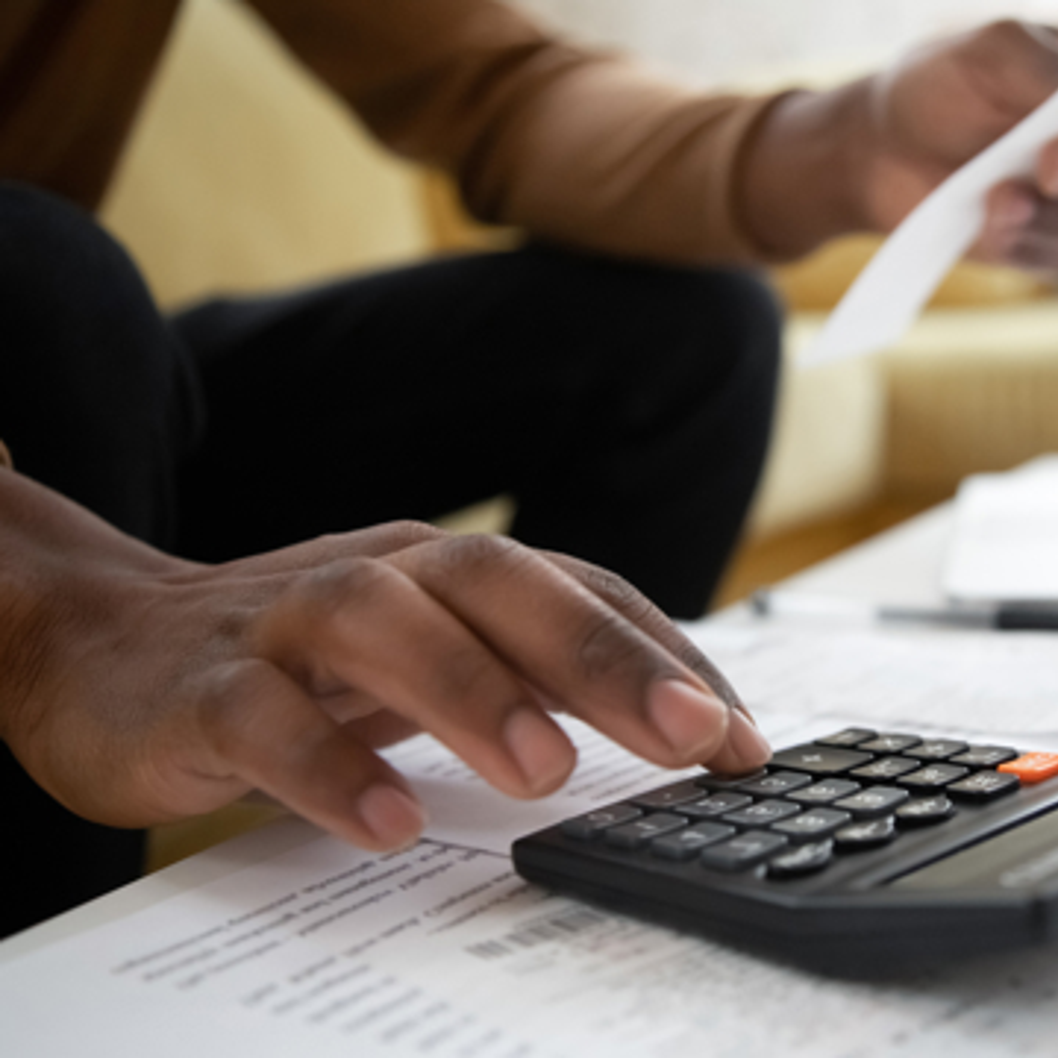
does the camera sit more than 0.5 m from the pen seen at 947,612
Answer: Yes.
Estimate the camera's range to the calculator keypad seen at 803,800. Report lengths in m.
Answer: I'd estimate 0.452 m.
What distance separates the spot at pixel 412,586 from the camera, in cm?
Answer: That's 44.6 cm.
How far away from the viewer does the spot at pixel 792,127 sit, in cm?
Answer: It's about 82.2 cm away.
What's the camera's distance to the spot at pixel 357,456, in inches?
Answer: It's 34.2 in away.
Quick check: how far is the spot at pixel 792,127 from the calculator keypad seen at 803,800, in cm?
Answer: That's roughly 43.4 cm.
